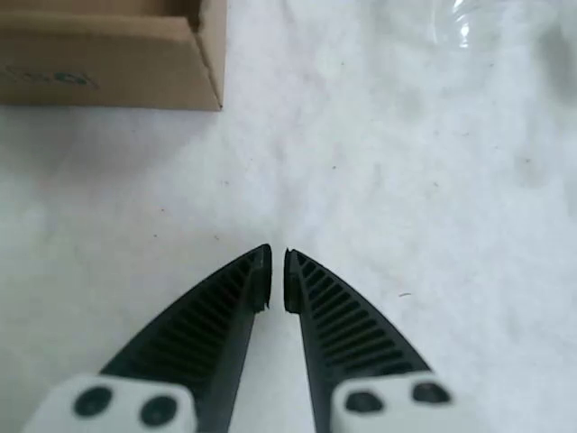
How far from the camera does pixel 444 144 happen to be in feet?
0.52

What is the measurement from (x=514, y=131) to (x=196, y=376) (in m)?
0.15

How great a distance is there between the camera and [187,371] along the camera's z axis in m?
0.09

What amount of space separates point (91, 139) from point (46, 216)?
0.03 metres

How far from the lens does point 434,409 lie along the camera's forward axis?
0.07 meters

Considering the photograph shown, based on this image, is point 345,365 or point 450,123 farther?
point 450,123

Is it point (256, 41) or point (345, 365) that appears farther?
point (256, 41)

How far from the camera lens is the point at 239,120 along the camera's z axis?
0.501 ft

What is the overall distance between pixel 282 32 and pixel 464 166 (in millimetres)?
87

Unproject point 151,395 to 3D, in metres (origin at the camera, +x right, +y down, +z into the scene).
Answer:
(-0.026, 0.032, 0.073)

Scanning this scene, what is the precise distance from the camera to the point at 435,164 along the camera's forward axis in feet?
0.52

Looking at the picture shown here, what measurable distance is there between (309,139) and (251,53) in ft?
0.13

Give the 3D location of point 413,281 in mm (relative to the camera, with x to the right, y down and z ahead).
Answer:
(44, 24, 153)

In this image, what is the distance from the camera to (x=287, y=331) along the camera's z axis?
152 mm

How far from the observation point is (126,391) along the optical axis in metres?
0.07

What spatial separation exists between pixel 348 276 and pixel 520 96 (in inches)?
3.88

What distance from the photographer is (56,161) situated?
0.483 feet

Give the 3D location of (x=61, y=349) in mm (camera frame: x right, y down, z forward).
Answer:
(-82, 47, 143)

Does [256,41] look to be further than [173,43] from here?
Yes

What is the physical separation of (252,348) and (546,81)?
0.15 metres

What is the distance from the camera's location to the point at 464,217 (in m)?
0.16
